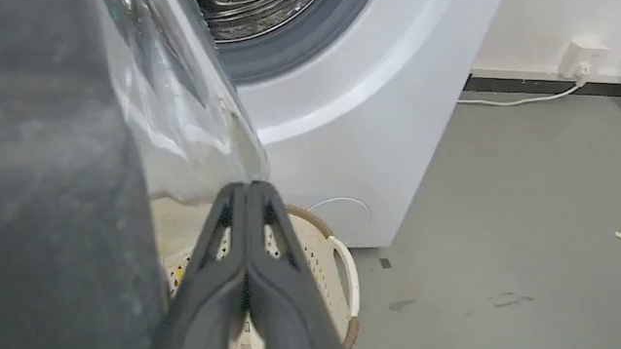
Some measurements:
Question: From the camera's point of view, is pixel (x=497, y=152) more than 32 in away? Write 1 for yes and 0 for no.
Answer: 1

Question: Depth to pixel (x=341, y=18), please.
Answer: 20.6 in

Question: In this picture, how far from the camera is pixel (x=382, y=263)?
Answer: 31.7 in

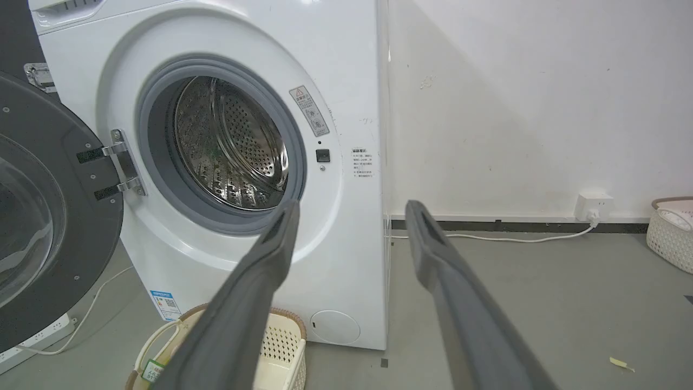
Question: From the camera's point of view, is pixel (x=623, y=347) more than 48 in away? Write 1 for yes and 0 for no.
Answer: 0

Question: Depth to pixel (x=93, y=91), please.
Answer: 18.0 in

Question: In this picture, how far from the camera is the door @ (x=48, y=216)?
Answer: 16.6 in

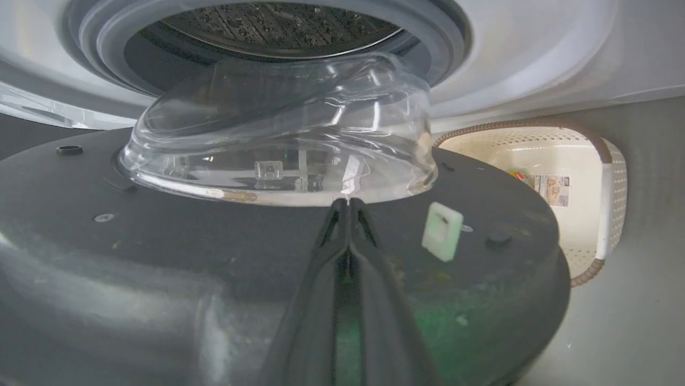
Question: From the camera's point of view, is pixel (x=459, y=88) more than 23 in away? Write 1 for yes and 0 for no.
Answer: 0

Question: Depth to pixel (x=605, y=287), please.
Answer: 16.3 in

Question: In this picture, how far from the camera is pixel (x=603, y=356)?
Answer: 16.3 in

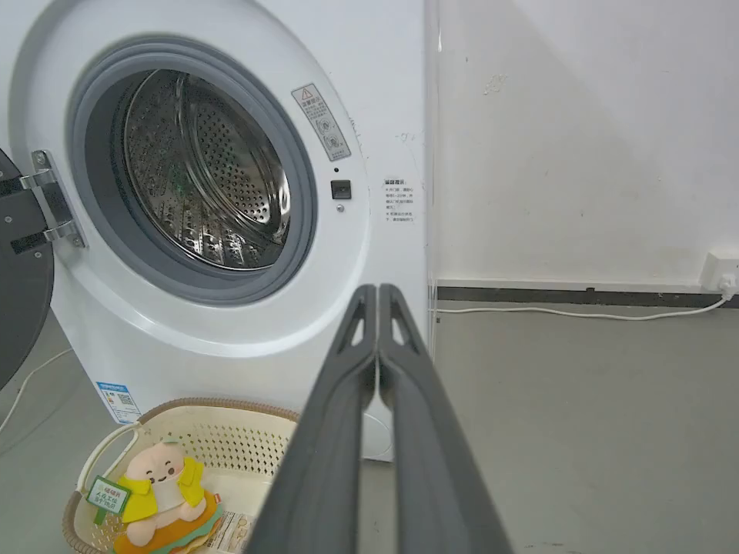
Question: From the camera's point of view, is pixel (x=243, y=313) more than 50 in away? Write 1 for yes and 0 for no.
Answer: 0

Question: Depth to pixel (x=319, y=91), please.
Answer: 14.9 in

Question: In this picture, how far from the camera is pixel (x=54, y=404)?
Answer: 33.2 in

